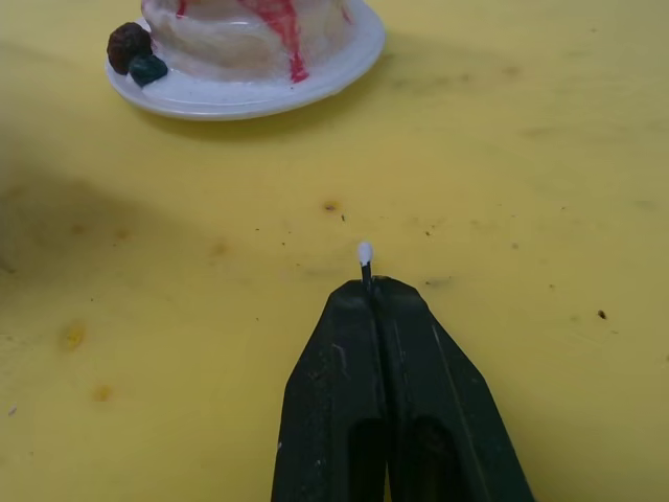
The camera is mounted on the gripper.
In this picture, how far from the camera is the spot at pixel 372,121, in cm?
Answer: roughly 15.8 cm
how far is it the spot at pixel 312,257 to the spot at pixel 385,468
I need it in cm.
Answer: roughly 6.4 cm
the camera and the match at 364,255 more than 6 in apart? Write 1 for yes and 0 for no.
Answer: 0
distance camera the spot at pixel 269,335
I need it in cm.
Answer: roughly 10.5 cm
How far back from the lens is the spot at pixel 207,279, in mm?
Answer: roughly 117 mm
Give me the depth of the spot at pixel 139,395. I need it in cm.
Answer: roughly 9.7 cm
